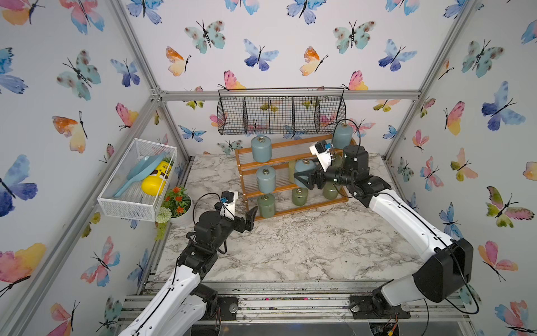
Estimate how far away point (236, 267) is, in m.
0.850
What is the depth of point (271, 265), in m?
0.853
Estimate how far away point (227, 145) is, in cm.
121.5
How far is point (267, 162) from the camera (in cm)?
81.0
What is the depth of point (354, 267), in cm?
85.0
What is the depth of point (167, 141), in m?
1.085
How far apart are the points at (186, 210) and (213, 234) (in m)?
0.367
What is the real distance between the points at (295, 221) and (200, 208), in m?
0.461
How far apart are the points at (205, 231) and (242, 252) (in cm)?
39.3
